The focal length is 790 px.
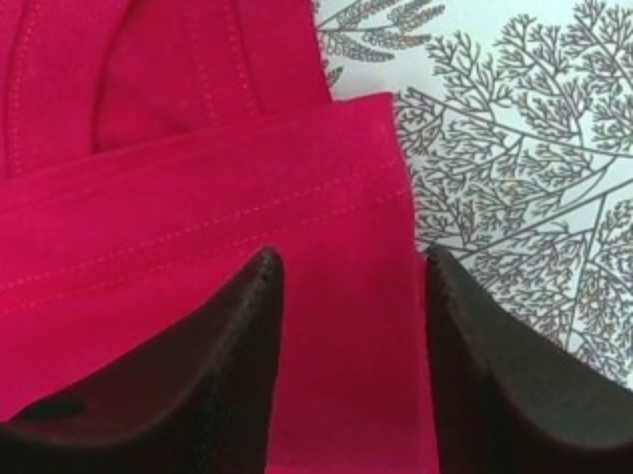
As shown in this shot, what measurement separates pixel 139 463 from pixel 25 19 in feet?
0.452

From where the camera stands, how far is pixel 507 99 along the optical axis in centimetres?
17.9

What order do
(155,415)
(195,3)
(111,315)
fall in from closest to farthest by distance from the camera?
(155,415), (195,3), (111,315)

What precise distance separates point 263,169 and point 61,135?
4.6 centimetres

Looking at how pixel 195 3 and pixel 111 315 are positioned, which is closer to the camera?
pixel 195 3

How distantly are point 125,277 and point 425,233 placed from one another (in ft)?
0.237

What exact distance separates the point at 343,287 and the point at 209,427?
0.110 meters

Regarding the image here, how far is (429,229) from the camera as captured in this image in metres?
0.191

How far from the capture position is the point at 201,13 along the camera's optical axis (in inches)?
6.69

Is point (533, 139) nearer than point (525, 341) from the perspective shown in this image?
No

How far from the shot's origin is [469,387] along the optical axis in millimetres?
84

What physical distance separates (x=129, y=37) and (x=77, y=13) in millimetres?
12

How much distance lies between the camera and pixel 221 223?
0.184 m

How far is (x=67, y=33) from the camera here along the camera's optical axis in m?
0.170

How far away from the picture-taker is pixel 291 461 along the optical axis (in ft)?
0.673

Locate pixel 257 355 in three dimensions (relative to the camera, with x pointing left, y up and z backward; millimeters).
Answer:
(8, -17, -115)

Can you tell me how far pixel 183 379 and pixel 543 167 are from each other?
123 mm

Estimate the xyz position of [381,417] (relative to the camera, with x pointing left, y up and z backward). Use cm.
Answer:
(-1.6, -4.4, -20.0)

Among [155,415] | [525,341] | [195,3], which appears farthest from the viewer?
[195,3]

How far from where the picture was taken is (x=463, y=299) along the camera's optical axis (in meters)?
0.115

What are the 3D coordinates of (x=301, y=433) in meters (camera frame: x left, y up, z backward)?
(0.003, -0.048, -0.201)

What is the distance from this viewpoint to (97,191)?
183 millimetres
